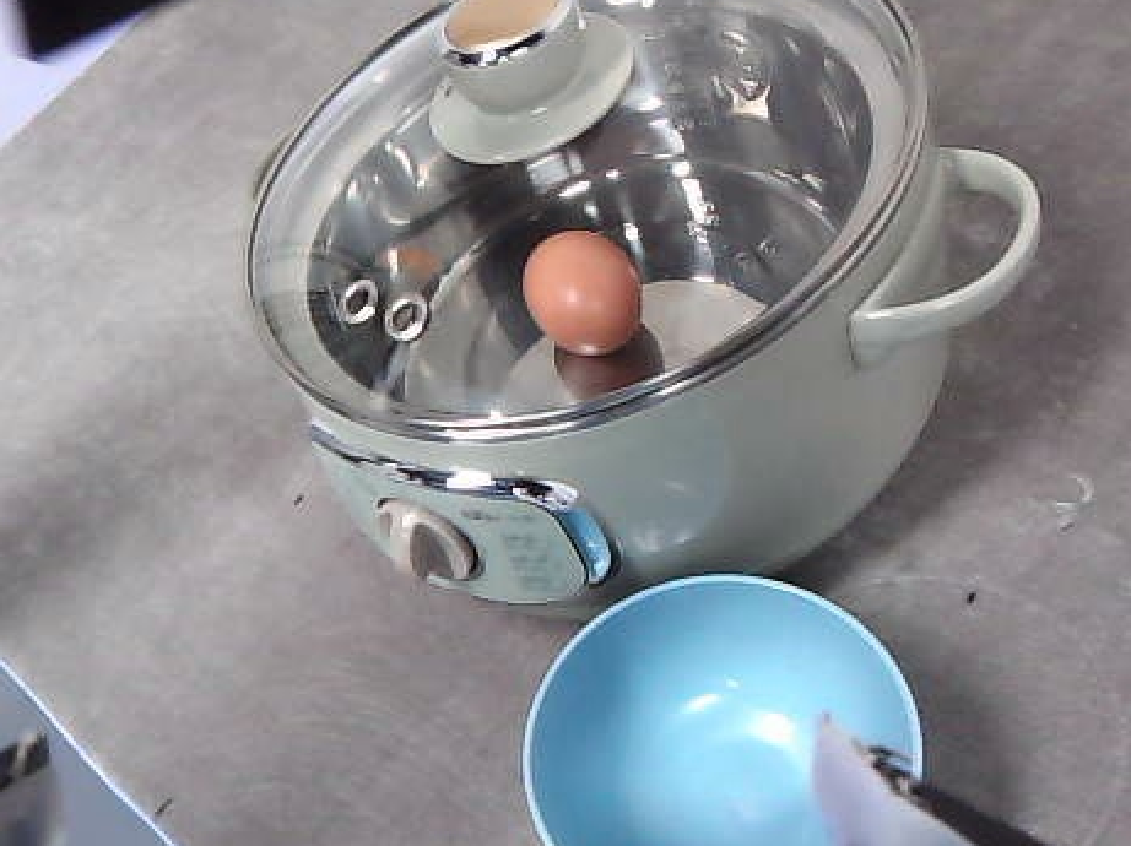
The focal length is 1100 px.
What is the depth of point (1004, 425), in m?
0.423
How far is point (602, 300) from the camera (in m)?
0.423
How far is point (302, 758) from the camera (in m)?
0.454
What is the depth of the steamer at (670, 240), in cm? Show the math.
Actual size ≈ 23.8 cm
Edge pixels: (337, 494), (922, 50)
Size in pixels = √((922 − 337)² + (494 − 50)²) = 734 px
Distance from the camera = focal length × actual size ÷ size in pixels = 1100 × 23.8 ÷ 734 = 35.7 cm
